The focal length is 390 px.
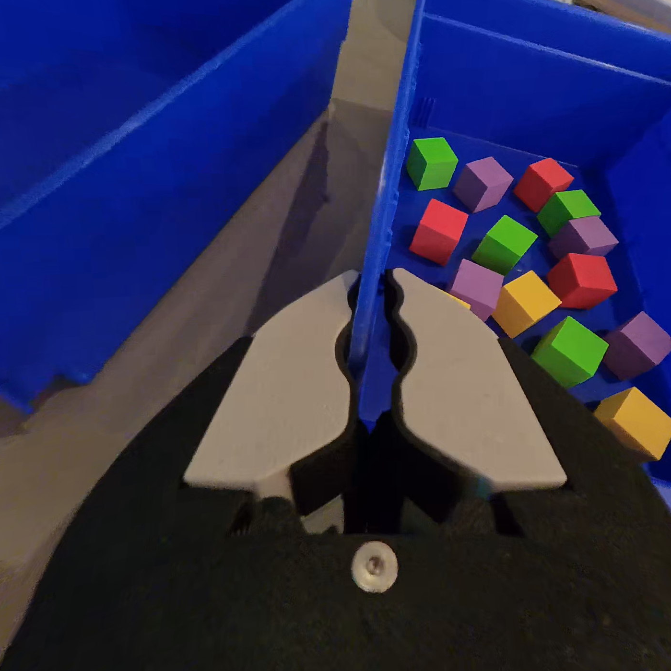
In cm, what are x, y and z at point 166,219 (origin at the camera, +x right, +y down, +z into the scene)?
(-7.4, -5.3, 17.6)

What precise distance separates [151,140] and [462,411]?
141 millimetres

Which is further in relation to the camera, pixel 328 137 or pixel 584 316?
pixel 328 137

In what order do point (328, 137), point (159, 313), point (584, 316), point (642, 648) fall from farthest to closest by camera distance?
1. point (328, 137)
2. point (584, 316)
3. point (159, 313)
4. point (642, 648)

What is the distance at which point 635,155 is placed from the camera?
0.273 meters

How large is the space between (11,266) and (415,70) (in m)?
0.191

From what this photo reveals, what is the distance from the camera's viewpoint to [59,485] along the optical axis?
0.567 feet

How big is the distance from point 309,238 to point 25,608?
0.199 m

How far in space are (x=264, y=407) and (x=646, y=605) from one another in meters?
0.065

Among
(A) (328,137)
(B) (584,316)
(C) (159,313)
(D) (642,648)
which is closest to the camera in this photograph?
(D) (642,648)

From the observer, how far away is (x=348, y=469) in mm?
77

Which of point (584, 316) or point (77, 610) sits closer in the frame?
point (77, 610)

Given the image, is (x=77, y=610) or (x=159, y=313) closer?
(x=77, y=610)

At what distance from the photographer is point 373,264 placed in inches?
4.63

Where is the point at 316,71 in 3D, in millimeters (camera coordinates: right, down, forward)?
(-12, -175, 241)

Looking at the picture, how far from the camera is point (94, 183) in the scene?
12.8cm

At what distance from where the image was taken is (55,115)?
0.861 feet

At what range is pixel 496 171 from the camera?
0.250 meters

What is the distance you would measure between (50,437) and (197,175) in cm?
12.9

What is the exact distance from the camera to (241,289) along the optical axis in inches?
8.68

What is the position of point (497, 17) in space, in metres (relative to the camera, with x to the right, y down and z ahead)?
(0.110, -0.217, 0.233)

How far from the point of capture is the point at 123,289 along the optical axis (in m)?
0.175

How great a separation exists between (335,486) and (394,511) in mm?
113
